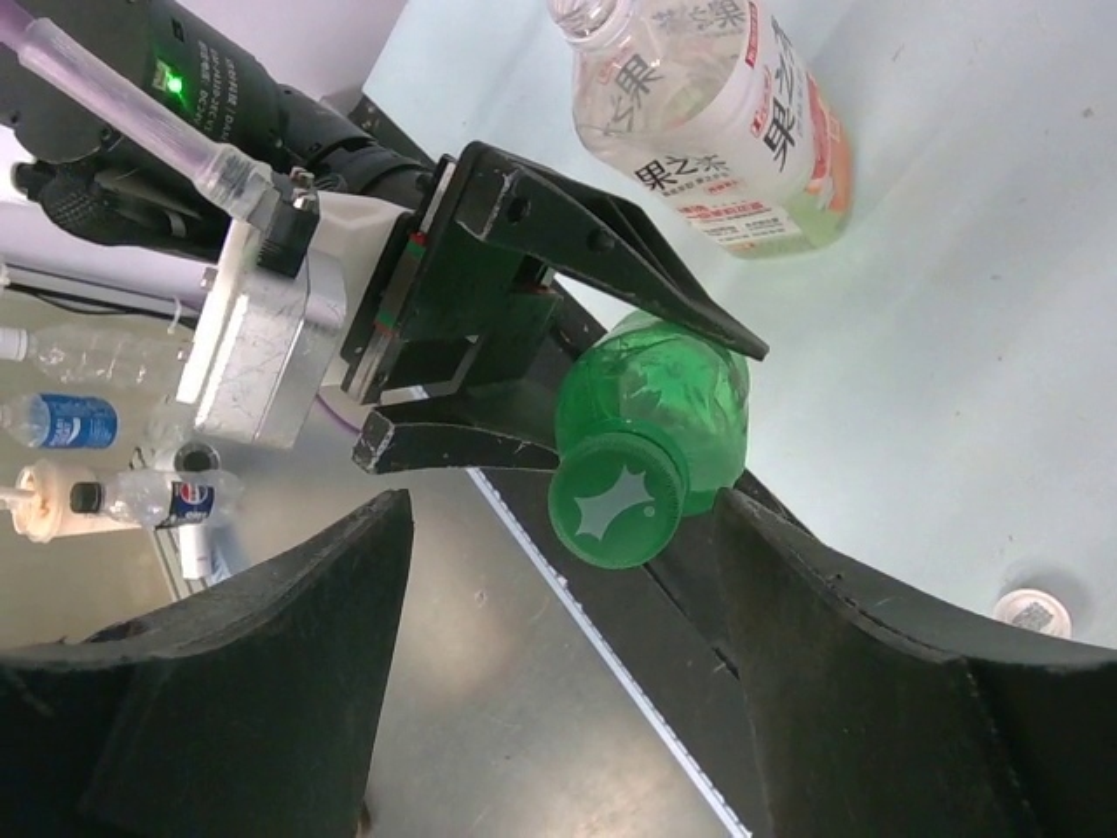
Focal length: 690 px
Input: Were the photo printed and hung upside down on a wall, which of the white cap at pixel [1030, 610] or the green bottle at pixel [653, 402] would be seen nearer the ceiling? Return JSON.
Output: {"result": "the white cap"}
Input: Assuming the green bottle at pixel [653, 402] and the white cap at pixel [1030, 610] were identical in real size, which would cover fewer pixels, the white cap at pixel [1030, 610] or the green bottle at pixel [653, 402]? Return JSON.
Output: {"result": "the white cap"}
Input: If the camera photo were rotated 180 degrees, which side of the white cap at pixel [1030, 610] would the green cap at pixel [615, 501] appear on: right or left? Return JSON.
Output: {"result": "right"}
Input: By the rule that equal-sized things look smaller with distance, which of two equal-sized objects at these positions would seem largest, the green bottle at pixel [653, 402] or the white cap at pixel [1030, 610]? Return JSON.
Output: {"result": "the green bottle"}
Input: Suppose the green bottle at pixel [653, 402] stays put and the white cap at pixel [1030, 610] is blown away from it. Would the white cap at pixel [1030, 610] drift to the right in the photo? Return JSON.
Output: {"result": "yes"}
